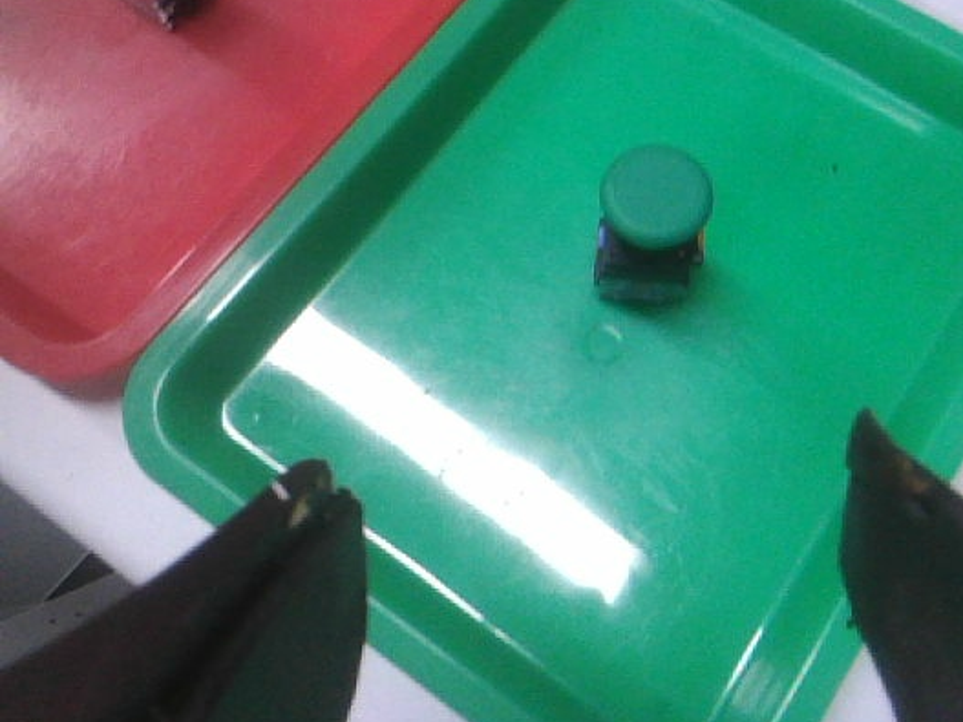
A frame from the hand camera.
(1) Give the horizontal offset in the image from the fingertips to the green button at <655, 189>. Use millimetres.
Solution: Right: 20 mm.
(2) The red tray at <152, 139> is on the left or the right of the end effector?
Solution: Left.
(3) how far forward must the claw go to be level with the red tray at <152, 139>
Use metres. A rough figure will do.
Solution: 0.27 m.
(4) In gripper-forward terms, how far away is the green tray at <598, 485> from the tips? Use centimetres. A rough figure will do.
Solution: 19 cm.
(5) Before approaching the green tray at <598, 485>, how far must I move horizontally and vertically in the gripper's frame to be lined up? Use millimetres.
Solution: Right: 3 mm, down: 119 mm.
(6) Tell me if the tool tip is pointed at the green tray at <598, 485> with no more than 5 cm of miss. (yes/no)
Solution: No.
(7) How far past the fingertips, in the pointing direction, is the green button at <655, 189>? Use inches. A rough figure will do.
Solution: 7 in.
